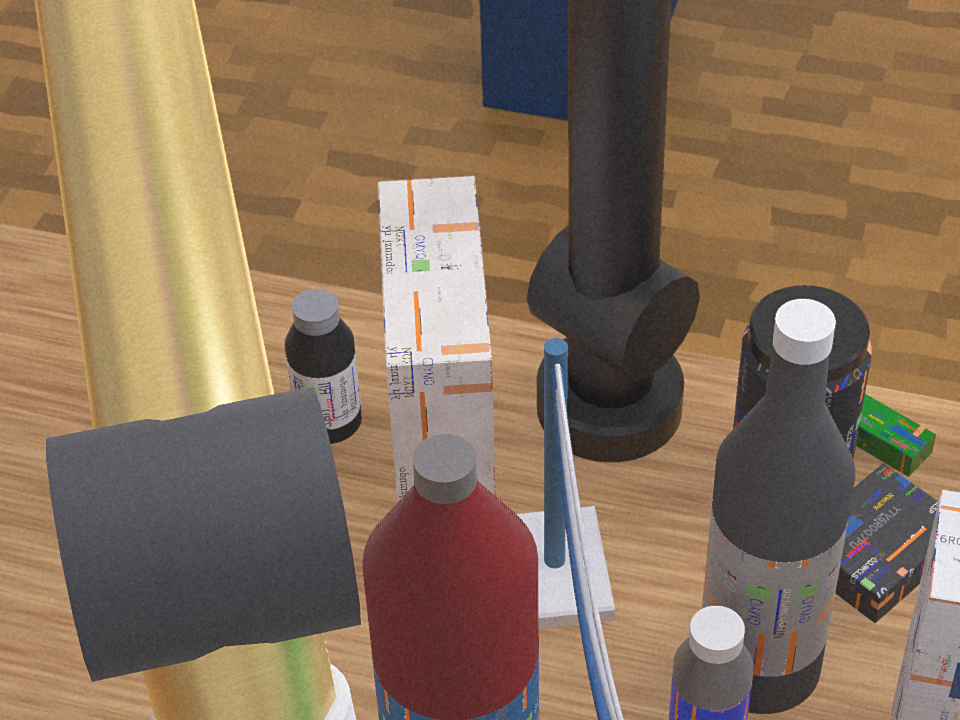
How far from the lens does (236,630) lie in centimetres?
62.7

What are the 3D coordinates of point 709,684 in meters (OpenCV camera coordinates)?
(0.128, 0.181, 1.110)

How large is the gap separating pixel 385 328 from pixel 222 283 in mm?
475

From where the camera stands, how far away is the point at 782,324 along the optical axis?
1006mm

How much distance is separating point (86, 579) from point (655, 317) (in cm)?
69.5

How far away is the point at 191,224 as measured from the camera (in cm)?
69.4

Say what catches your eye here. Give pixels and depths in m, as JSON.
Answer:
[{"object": "bottle", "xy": [325, 361], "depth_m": 1.300}]

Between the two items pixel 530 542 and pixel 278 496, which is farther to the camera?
pixel 530 542

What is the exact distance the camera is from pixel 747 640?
3.777 ft

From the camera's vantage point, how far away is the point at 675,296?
1.263m

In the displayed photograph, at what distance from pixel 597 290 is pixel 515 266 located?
4.832ft

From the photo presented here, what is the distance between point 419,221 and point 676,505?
26.3 cm

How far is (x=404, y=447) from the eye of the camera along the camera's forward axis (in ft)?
3.904

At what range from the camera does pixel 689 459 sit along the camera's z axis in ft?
4.397

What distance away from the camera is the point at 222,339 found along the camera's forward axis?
0.667 m

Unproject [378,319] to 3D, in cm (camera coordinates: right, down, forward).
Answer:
(-7.3, -2.9, 143.7)

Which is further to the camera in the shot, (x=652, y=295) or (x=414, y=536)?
(x=652, y=295)

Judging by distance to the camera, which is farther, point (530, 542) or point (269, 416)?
point (530, 542)
